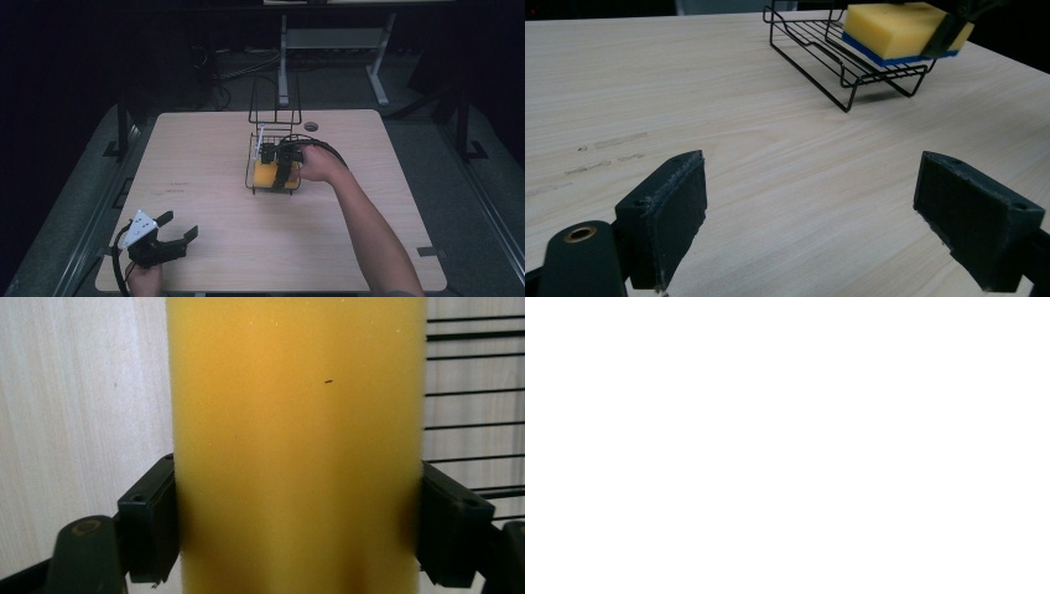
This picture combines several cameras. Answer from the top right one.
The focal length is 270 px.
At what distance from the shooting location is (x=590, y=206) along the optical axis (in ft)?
0.59

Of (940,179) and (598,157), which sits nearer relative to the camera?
(940,179)

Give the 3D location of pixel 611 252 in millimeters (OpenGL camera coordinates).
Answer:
(-35, -21, -53)

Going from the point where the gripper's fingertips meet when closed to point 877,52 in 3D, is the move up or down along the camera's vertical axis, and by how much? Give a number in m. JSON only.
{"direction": "up", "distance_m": 0.096}

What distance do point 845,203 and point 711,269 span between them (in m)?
0.11

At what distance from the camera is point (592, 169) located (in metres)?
0.20

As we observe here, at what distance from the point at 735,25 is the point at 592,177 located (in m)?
0.35

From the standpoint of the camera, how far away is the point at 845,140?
263 millimetres

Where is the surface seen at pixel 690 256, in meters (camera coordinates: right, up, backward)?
(-0.059, -0.066, -0.163)

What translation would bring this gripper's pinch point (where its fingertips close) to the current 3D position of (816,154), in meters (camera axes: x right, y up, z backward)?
(0.017, 0.003, -0.130)

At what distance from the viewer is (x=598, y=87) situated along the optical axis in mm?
281

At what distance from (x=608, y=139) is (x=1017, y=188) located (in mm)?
362

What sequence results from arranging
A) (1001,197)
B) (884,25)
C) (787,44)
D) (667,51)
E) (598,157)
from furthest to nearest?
(787,44) → (667,51) → (884,25) → (598,157) → (1001,197)

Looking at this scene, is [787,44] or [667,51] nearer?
[667,51]

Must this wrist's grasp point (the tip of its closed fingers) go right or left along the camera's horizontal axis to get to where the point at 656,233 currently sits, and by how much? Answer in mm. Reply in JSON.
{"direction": "left", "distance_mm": 41}

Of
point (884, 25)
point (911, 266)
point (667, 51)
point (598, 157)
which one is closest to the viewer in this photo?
point (911, 266)

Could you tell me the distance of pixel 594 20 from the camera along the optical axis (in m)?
0.41

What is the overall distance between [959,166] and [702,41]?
0.40 metres

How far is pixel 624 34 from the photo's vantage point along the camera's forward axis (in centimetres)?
38.3

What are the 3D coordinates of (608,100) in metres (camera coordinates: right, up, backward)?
(-0.179, 0.048, -0.267)

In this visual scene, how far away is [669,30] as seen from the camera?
41.1cm

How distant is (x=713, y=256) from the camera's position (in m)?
0.17

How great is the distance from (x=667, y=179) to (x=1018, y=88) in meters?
0.51

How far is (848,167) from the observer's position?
235 millimetres

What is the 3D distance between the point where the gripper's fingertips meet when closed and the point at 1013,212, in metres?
0.07

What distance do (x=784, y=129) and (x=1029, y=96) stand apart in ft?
1.24

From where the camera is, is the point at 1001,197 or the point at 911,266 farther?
the point at 911,266
